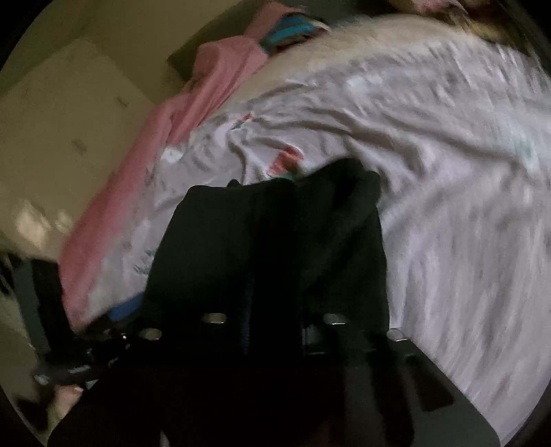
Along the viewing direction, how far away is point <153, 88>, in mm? 1850 mm
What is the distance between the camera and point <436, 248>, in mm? 114 mm
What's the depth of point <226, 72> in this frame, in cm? 82.3 cm
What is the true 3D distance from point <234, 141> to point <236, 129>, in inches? 2.5 in
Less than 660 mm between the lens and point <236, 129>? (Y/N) Y
